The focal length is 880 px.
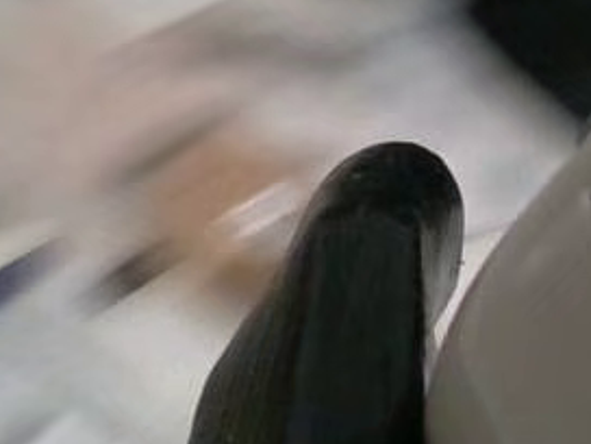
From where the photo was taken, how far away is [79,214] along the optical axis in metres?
0.931

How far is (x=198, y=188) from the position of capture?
88.4 centimetres

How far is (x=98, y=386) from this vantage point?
2.820 feet

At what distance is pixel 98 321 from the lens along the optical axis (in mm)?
881

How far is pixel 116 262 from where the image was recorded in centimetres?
90.4

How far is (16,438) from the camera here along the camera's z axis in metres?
0.858

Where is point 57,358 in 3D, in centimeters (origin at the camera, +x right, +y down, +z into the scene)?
(-22.2, 12.5, 87.3)

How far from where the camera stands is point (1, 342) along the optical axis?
34.88 inches

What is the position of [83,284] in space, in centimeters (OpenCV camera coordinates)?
(-20.5, 5.8, 89.7)

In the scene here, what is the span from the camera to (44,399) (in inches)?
33.97

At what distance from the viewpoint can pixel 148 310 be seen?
879 mm

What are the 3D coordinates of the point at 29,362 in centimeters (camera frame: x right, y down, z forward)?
(-24.8, 12.9, 87.5)
